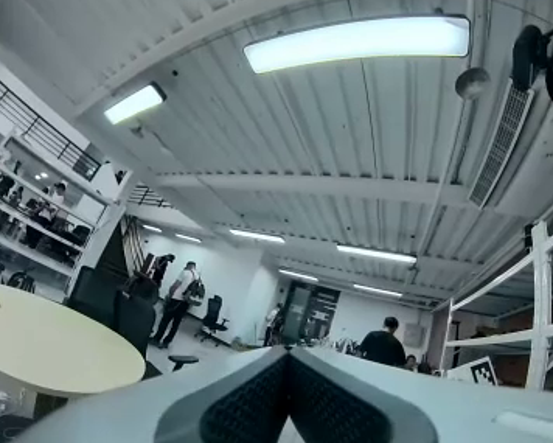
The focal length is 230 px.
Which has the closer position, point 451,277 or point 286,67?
point 286,67

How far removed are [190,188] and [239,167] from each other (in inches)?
66.35

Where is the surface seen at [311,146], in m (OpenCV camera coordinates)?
(0.362, -0.783, 2.382)

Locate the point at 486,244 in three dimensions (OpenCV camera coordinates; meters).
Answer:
(2.975, 0.309, 2.627)

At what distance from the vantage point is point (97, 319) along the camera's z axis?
1.761 metres

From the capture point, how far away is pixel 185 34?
4.576 ft

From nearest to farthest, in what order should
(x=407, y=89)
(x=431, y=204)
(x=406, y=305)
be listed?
(x=407, y=89) < (x=431, y=204) < (x=406, y=305)

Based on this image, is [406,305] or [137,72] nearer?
[137,72]

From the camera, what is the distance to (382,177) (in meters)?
2.388

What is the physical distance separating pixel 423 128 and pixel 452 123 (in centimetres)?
23.7

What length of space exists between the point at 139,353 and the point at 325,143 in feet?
7.479

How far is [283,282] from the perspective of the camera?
19.891 feet

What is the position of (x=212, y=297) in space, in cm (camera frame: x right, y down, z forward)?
(-163.0, 191.0, 563.6)

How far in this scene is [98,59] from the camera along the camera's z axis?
6.475 feet

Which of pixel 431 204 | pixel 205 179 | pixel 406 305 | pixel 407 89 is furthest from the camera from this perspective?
pixel 406 305

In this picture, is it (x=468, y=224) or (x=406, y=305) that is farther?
(x=406, y=305)

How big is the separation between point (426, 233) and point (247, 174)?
8.281ft

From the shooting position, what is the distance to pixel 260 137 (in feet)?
8.290

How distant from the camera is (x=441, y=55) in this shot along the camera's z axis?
85.3 centimetres

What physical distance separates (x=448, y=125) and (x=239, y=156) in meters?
2.338

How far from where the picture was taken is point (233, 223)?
544.7 centimetres

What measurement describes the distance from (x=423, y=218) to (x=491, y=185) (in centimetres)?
126.9

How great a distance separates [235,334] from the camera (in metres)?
5.129
